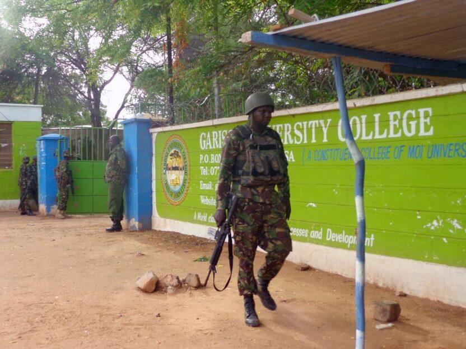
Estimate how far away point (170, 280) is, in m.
5.281
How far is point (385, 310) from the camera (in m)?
4.066
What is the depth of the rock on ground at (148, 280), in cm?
518.0
